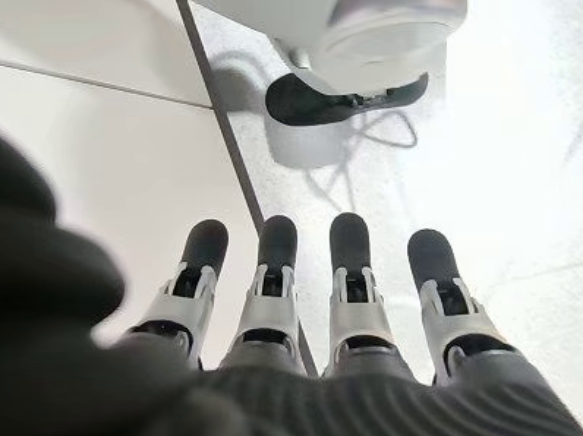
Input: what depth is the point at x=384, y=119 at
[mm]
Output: 503 mm from the camera.
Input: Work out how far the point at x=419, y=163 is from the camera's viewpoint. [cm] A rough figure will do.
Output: Roughly 50 cm.
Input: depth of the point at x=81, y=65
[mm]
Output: Estimated at 288 mm.
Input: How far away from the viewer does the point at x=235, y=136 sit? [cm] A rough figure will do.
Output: I'd say 53 cm.
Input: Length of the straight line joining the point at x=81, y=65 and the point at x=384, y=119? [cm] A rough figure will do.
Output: I get 33 cm.
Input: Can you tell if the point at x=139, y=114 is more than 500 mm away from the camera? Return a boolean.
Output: False
